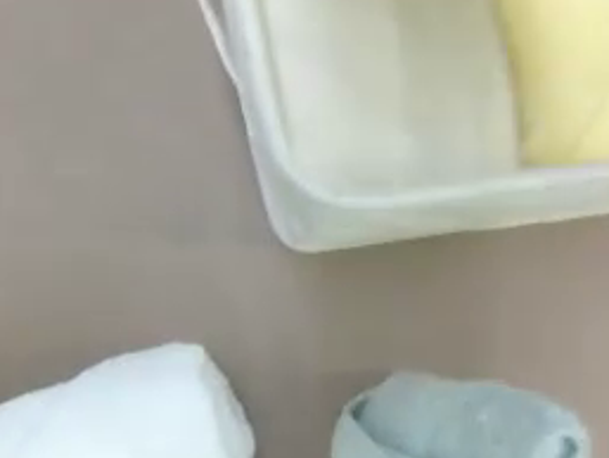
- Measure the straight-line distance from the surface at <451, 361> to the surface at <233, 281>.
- Roughly 11.5 cm in a straight line.
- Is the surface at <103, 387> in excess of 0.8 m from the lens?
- No
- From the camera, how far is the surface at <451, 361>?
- It's roughly 42.3 cm from the lens.
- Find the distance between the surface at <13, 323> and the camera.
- Depth: 41.1 cm.
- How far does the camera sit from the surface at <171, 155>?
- It's 42.5 cm away.
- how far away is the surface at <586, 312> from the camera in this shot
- Looks like 43.0 cm.
